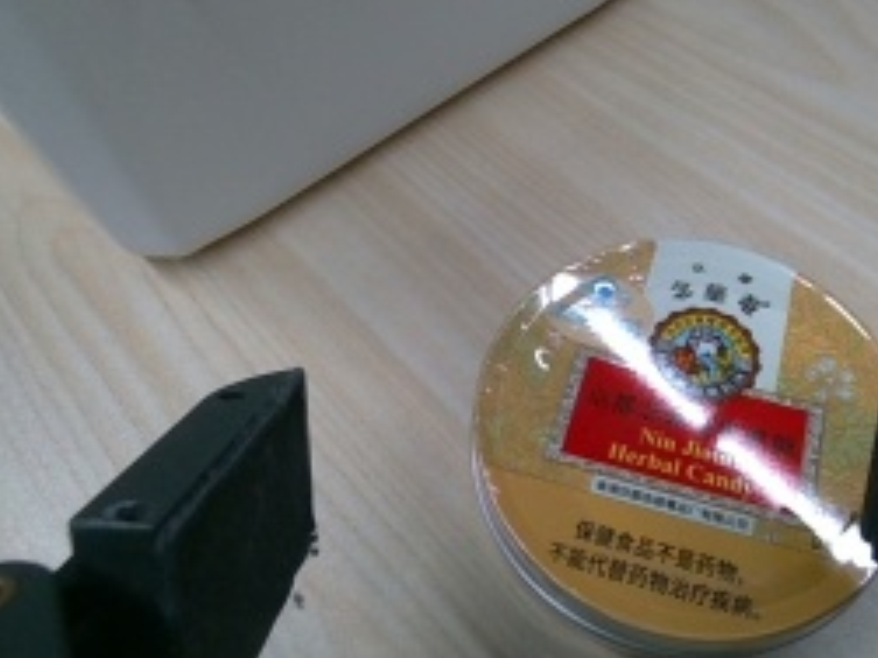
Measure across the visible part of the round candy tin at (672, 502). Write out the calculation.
Real span ≈ 7.0 cm
Endpoints: (662, 655), (691, 243)
Span in the image = √((691 − 662)² + (655 − 243)²) = 413 px
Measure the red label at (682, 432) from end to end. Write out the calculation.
Real span ≈ 3.8 cm
Endpoints: (570, 406), (805, 462)
Span in the image = √((805 − 570)² + (462 − 406)²) = 242 px
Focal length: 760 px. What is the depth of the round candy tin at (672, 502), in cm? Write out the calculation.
Depth = focal length × real span ÷ span in the image = 760 × 7.0 ÷ 413 = 12.9 cm
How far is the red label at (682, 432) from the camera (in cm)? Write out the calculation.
Depth = focal length × real span ÷ span in the image = 760 × 3.8 ÷ 242 = 11.9 cm
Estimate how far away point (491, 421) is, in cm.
12.4
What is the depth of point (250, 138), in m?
0.149
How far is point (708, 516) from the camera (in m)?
0.114
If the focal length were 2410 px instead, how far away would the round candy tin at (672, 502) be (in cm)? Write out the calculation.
Depth = focal length × real span ÷ span in the image = 2410 × 7.0 ÷ 413 = 40.8 cm
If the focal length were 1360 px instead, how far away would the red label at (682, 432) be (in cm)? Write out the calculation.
Depth = focal length × real span ÷ span in the image = 1360 × 3.8 ÷ 242 = 21.4 cm
